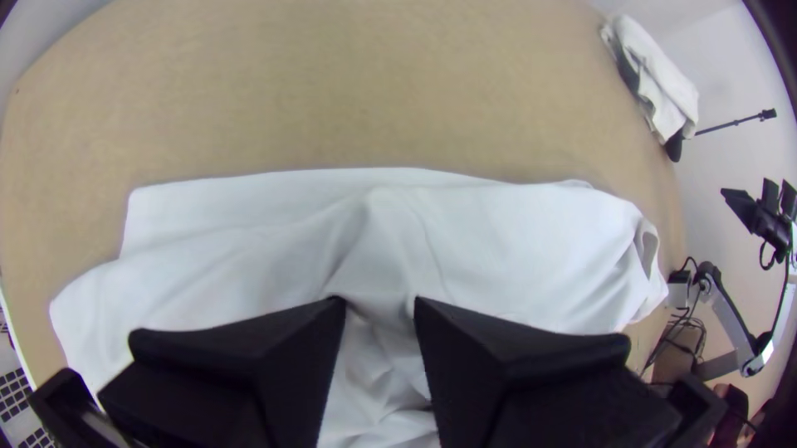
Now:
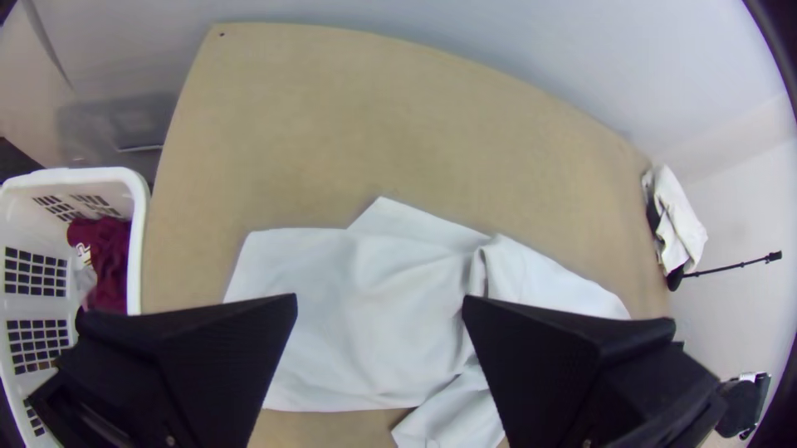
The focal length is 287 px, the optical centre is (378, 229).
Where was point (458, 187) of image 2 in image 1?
[266, 109]
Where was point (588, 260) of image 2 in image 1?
[560, 149]
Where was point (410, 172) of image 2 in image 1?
[180, 126]
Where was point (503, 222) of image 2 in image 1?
[373, 132]
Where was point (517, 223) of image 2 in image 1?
[405, 124]
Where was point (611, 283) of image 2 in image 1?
[603, 172]
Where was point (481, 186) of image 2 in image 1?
[312, 89]
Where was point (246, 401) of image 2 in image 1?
on the gripper
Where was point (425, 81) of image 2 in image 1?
out of view
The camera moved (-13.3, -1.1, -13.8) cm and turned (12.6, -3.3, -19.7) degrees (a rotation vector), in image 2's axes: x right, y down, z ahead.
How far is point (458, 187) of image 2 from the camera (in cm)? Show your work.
Same point in image 1: (266, 109)
Lens distortion: too large to triangulate
Estimated depth: about 32.5 cm
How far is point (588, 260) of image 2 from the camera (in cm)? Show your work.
Same point in image 1: (560, 149)
Lens distortion: too large to triangulate
Estimated depth: about 38.0 cm
